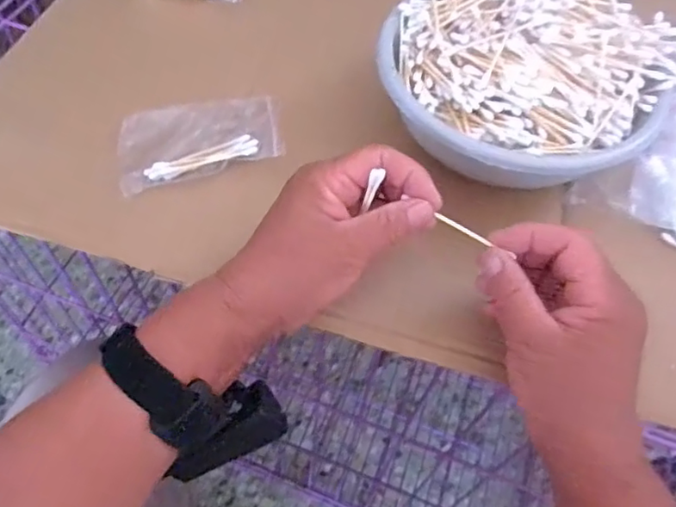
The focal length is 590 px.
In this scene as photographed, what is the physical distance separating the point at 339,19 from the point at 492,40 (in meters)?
0.314

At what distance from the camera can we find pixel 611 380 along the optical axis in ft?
0.951

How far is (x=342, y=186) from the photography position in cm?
32.0

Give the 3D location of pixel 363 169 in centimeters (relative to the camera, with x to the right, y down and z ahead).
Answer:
(1.4, -4.7, 32.3)

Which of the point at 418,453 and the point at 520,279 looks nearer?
the point at 520,279

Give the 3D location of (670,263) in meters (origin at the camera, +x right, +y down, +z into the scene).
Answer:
(0.222, 0.006, 0.404)

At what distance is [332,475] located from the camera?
86.7 centimetres

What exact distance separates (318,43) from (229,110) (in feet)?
0.880

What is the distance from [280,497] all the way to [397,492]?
0.552 feet

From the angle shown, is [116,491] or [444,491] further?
[444,491]

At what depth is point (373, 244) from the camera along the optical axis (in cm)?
31.6

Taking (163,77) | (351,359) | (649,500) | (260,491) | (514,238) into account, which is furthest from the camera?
(351,359)

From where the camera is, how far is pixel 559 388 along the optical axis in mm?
295

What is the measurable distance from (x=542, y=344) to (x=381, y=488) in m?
0.634

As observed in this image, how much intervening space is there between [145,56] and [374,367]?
59.9cm

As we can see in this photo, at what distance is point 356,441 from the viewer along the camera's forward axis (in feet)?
2.908

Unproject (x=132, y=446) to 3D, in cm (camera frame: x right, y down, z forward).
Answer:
(-10.4, 9.7, 29.4)

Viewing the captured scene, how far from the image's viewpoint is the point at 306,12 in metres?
0.643

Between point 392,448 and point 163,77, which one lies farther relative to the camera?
point 392,448

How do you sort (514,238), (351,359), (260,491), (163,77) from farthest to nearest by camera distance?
1. (351,359)
2. (260,491)
3. (163,77)
4. (514,238)

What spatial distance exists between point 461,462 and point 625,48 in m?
0.666

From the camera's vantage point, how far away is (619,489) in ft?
0.919

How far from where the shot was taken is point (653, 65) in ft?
1.286
